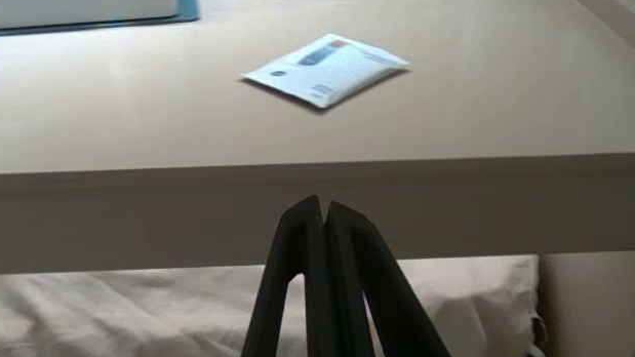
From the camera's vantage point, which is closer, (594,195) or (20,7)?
(594,195)

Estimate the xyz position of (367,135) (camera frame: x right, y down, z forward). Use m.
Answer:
(0.037, -0.032, 0.537)

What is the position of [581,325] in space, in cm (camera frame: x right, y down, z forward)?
(29.9, 17.0, 78.2)

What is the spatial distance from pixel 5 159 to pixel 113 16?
276 mm

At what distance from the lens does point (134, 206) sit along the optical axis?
0.510 metres

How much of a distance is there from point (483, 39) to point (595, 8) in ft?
0.515

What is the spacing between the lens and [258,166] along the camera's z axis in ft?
1.639

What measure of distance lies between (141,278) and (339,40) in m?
0.379

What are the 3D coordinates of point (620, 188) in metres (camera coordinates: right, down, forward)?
(0.232, 0.009, 0.543)

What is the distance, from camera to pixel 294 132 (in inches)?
21.19

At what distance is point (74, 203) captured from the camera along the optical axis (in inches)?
19.81

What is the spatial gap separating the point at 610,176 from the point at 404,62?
0.678 ft

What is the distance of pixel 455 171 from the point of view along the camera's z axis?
0.517 meters

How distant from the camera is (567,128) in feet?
1.811

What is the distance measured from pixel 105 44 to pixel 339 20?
248mm

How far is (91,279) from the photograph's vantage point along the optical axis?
2.682ft

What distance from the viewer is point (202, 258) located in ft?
1.790

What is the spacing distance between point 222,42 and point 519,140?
31.4cm

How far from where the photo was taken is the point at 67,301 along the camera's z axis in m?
0.801

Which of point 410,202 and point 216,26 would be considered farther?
point 216,26

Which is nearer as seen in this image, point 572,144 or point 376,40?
point 572,144
